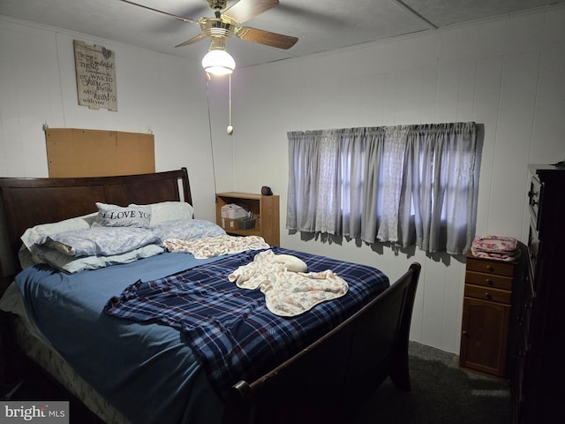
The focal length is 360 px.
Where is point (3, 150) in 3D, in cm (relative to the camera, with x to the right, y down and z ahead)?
(-204, -45, 261)

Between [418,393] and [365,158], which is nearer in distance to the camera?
[418,393]

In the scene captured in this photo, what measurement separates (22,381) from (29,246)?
934 mm

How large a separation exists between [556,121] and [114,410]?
3223 millimetres

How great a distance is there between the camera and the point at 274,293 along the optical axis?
6.16 feet

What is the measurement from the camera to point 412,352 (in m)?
2.98

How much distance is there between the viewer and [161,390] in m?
1.47

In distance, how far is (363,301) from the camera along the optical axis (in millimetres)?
2027

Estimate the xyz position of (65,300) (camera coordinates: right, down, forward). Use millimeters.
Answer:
(-1216, 498, 2002)

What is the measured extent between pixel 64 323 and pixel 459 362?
8.88 ft

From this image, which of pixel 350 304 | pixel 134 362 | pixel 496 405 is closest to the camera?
pixel 134 362

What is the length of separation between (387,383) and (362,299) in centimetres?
91

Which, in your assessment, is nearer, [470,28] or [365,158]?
[470,28]

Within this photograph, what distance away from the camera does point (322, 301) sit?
1846 mm

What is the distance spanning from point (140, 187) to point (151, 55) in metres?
1.28

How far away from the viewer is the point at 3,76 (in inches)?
101

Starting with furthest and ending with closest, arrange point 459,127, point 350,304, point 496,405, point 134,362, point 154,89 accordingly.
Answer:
point 154,89 → point 459,127 → point 496,405 → point 350,304 → point 134,362

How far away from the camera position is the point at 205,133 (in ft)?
13.2

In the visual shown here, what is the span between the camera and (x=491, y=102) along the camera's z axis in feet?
8.73

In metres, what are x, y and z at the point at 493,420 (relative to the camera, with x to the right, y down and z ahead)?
(1.27, 1.26, 2.15)

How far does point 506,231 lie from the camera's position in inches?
106

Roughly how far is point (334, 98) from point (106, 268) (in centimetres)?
247
